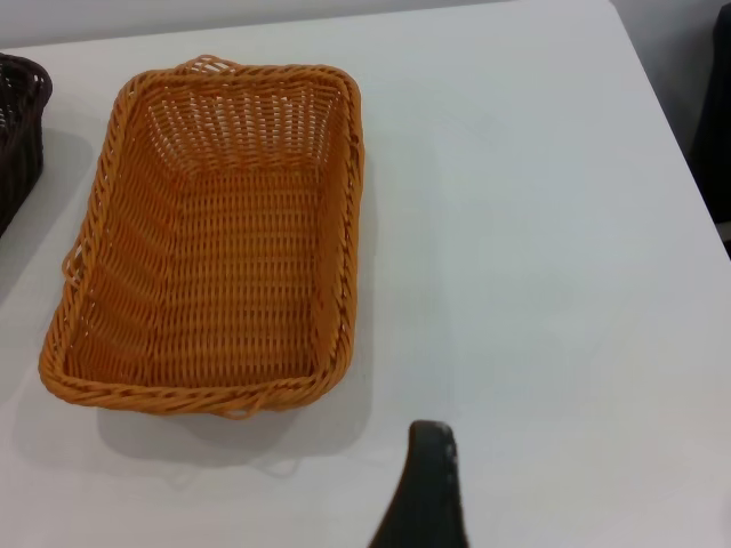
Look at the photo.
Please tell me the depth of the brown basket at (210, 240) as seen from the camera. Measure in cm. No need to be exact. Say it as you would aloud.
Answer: fifty-eight centimetres
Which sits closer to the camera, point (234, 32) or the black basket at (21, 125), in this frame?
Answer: the black basket at (21, 125)
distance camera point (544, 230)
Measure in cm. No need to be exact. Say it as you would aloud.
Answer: fifty-seven centimetres
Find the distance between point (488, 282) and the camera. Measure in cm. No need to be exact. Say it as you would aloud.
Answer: fifty-four centimetres
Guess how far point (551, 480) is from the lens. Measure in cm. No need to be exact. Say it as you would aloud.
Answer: forty-six centimetres
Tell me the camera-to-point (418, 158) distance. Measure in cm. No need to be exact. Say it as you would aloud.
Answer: sixty-two centimetres
